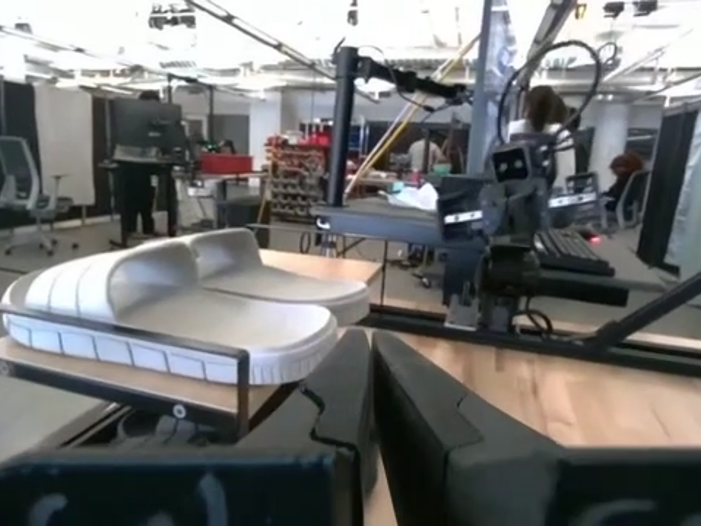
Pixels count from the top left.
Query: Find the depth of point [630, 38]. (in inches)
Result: About 160.0in.
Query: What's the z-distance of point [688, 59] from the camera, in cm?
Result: About 402.2cm.
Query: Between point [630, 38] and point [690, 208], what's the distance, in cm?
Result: About 161.5cm.
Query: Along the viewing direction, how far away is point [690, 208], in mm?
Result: About 3451mm.
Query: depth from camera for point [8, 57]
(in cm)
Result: About 404.8cm.
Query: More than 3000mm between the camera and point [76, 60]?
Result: Yes.
